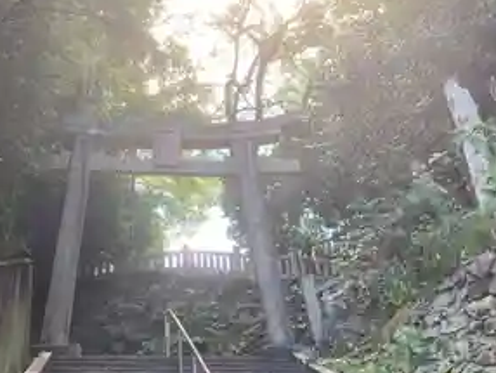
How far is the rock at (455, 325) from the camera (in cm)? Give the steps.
Endpoints: (439, 328), (468, 319)
Actual size ≈ 23.4 cm
Apparent size = √((468 - 439)² + (328 - 319)²) = 30 px
Focal length ≈ 760 px
Distance from the camera = focal length × actual size / apparent size = 760 × 23.4 / 30 = 592.8 cm
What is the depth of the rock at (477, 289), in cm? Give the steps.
Endpoints: (467, 291), (489, 291)
Actual size ≈ 17.6 cm
Apparent size = 489 - 467 = 22 px
Distance from the camera = focal length × actual size / apparent size = 760 × 17.6 / 22 = 608.0 cm
